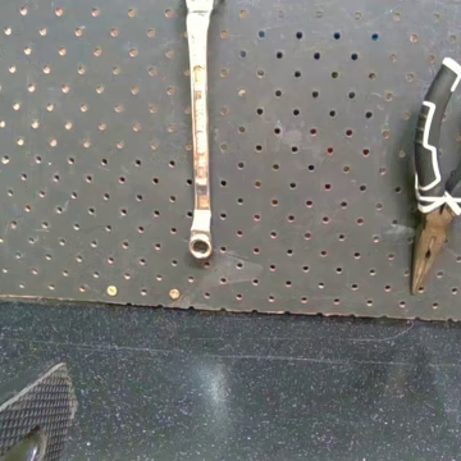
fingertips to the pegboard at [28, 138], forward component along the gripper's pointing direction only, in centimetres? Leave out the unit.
22.9
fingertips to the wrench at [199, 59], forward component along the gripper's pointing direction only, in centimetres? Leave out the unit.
23.3
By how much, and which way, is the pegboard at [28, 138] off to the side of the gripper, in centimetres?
left by 19.2
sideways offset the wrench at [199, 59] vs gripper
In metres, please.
left by 0.059
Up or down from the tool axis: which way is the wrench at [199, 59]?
up
